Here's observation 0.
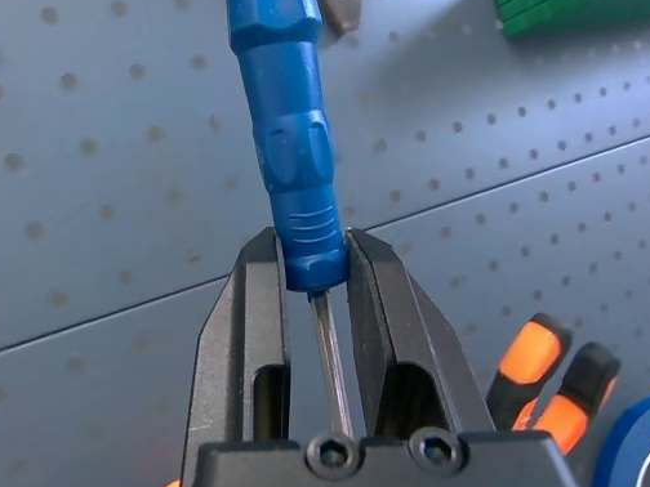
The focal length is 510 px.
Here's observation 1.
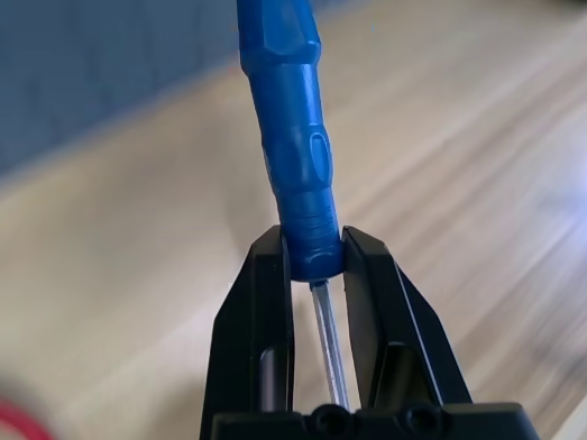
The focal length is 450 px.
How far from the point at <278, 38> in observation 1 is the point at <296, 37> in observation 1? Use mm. 5
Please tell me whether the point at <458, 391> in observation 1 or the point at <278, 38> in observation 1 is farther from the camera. point at <278, 38> in observation 1
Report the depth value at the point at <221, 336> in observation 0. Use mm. 89
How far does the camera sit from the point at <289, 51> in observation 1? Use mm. 115
